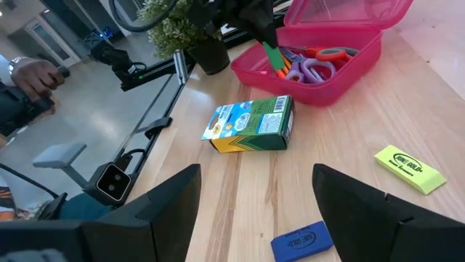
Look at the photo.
- Between the small blue eraser at 307,241 and the yellow eraser at 423,177, which has the larger pixel column number, counting from the image's left edge: the yellow eraser at 423,177 or the small blue eraser at 307,241?
[1] the small blue eraser
[2] the yellow eraser
- [2] the yellow eraser
- After an up-down flip of the picture, where would the small blue eraser at 307,241 sit relative to the yellow eraser at 423,177: left or right?
[1] right
[2] left
- [2] left
- If y counts upward from the bottom of the image, does max(y of the small blue eraser at 307,241, y of the yellow eraser at 423,177) equal the y of the small blue eraser at 307,241?
[1] yes
[2] no
- [2] no
